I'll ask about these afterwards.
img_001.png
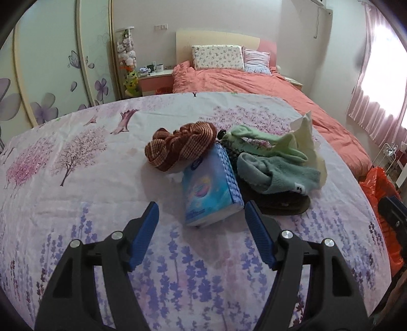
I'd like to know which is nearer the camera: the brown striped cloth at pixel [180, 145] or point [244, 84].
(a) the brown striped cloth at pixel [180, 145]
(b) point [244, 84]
a
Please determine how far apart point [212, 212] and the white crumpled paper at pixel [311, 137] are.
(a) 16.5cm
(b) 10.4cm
a
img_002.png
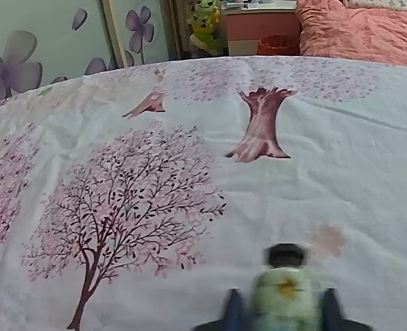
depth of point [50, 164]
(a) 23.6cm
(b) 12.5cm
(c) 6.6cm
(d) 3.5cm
a
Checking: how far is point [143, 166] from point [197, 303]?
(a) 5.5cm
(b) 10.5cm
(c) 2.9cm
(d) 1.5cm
b
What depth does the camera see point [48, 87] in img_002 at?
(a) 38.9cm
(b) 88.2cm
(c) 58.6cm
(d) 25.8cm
a
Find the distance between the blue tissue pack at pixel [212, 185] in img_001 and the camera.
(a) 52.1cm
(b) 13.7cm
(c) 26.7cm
b
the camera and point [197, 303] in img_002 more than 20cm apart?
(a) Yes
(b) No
b
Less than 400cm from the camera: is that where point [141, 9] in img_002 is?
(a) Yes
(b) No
a
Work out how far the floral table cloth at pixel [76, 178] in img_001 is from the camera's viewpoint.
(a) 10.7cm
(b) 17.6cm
b
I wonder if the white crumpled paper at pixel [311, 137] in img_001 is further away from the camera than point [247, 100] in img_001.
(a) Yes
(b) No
b
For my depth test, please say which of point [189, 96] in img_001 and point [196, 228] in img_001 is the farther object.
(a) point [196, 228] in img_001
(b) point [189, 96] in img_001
b
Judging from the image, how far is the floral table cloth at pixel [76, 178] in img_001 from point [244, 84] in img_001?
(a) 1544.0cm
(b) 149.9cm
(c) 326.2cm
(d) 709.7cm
b
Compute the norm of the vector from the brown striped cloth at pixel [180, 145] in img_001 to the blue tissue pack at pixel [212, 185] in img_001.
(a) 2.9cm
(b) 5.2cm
b
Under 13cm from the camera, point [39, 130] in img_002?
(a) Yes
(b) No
b
